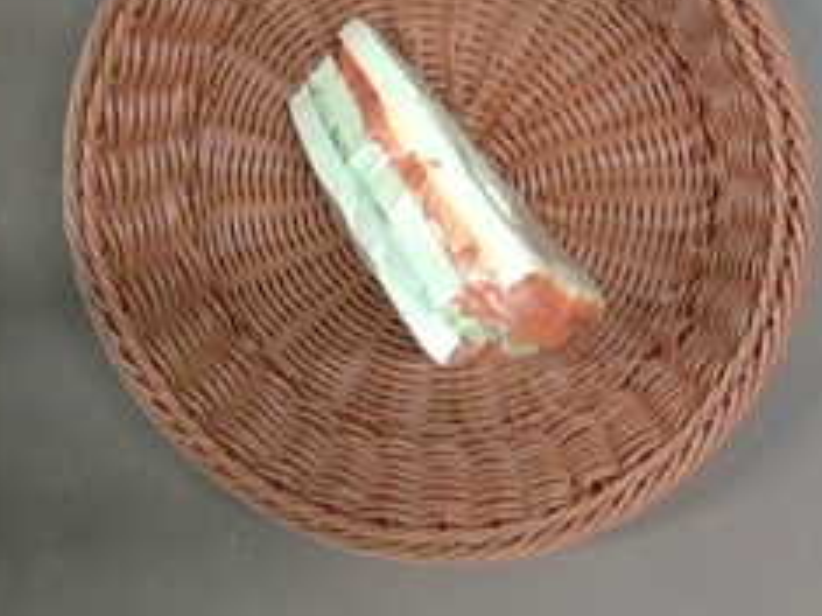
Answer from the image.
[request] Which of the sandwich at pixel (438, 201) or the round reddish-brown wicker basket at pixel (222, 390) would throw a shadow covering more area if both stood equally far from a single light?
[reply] the round reddish-brown wicker basket
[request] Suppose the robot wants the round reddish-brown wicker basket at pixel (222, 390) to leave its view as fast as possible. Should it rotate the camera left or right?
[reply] right
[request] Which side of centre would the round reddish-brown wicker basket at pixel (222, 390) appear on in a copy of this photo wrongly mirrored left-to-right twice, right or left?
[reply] left
